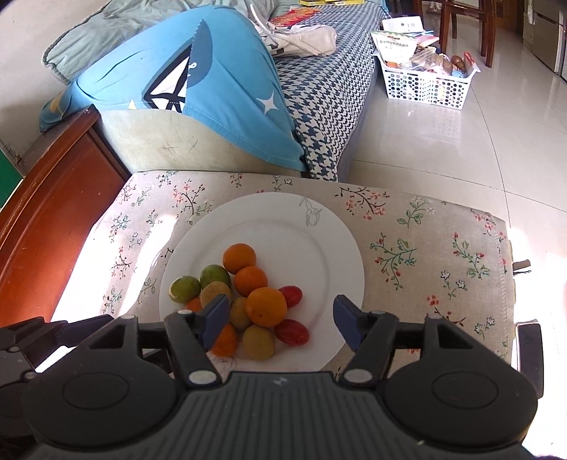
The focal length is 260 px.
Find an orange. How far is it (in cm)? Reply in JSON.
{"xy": [266, 309], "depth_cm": 19.5}
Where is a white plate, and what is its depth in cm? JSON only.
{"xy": [304, 246], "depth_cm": 25.3}
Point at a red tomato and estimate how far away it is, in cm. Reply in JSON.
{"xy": [292, 333], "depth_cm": 19.7}
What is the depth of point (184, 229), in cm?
31.4
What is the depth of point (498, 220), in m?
0.22
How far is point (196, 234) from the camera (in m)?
0.29
